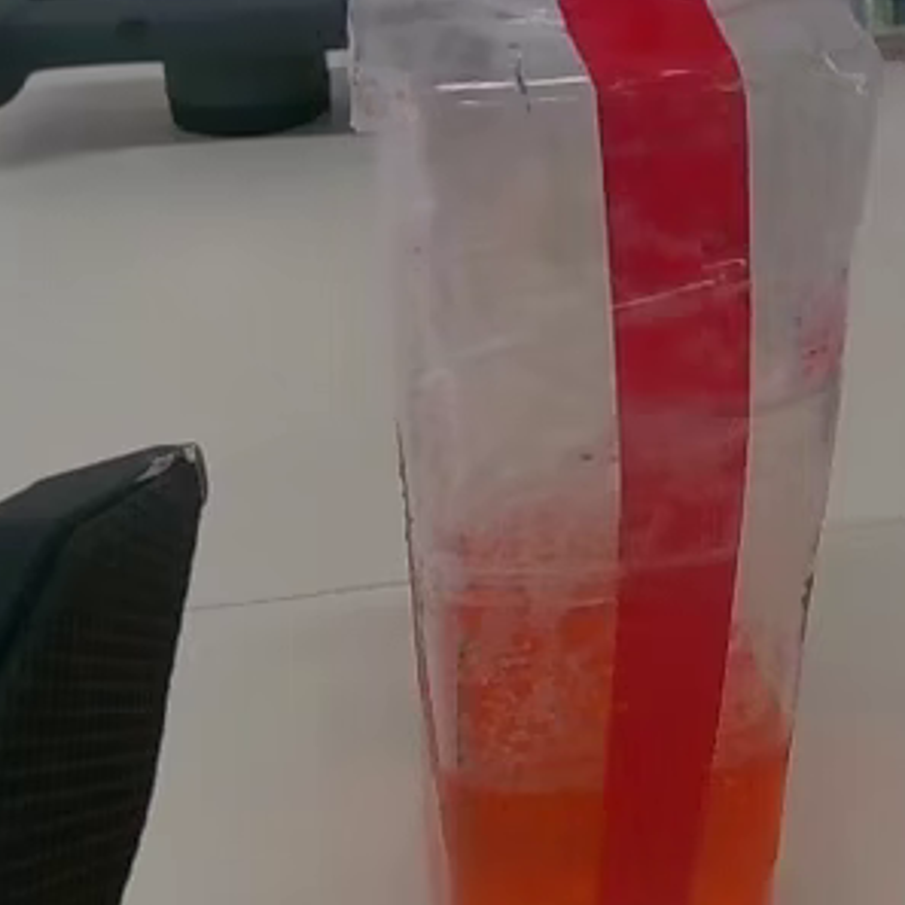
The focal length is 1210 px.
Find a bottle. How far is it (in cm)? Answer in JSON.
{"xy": [617, 65], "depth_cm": 9.5}
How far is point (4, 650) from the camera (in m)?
0.067
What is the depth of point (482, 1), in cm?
10.0
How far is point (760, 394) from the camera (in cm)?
11.0
